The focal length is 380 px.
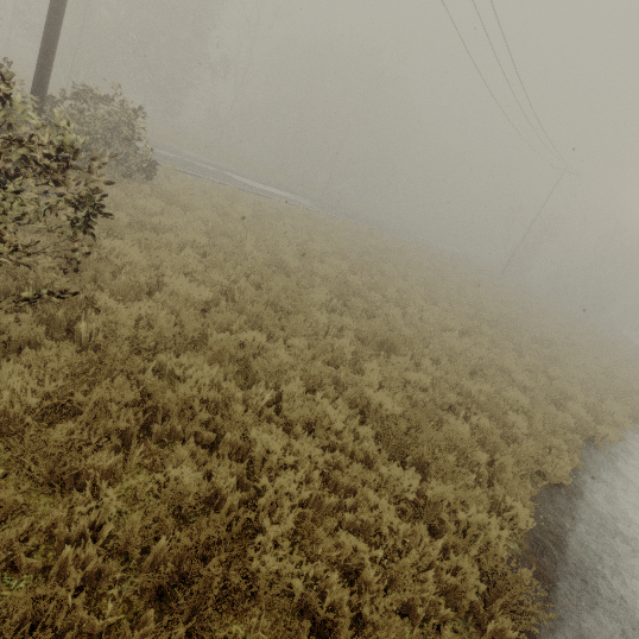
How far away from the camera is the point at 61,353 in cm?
463

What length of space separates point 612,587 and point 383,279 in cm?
1134

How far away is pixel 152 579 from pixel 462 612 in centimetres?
328

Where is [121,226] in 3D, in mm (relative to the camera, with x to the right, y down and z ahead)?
(-4294, -2062, 8411)

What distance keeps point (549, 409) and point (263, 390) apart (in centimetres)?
804

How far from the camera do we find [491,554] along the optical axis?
500 centimetres

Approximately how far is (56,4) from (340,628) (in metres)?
11.2

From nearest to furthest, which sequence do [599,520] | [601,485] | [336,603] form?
[336,603], [599,520], [601,485]

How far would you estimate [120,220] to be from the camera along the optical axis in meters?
8.75

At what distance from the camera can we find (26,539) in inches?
132

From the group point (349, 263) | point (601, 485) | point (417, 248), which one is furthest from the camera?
point (417, 248)

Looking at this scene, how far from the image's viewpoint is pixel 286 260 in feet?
37.1

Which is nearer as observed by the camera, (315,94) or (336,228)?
(336,228)

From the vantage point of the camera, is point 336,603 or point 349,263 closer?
point 336,603

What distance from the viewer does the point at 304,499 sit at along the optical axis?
4.23 meters

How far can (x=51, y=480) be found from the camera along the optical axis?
12.5ft

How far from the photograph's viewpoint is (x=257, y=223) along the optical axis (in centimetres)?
1333

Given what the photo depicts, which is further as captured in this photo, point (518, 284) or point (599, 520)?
point (518, 284)

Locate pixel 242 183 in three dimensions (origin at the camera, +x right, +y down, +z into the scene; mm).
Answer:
(-4470, -8081, 22231)

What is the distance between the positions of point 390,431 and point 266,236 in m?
8.89
